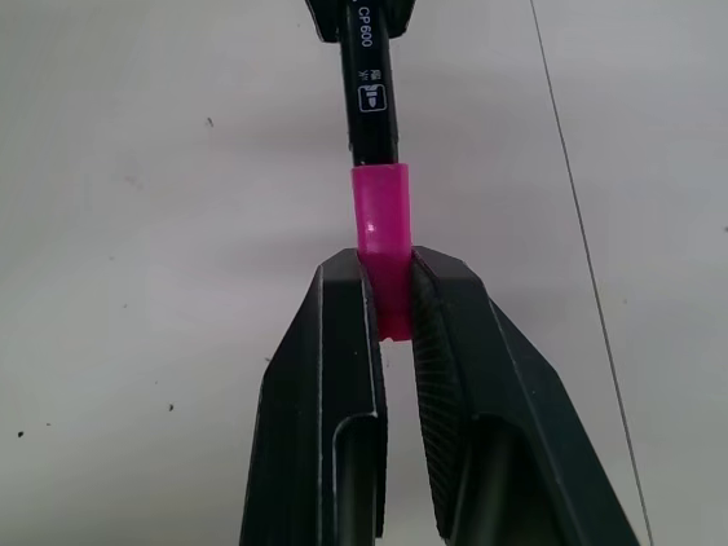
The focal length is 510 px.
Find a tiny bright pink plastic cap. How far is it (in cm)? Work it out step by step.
Pixel: (379, 237)
Endpoints: (379, 164), (391, 338)
Size in the image = √((391 − 379)² + (338 − 164)²) = 174 px
Real size ≈ 3.2 cm
Depth = focal length × real size ÷ size in the image = 510 × 3.2 ÷ 174 = 9.4 cm
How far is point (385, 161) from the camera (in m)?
0.098
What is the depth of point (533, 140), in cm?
23.6
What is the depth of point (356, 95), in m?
0.099
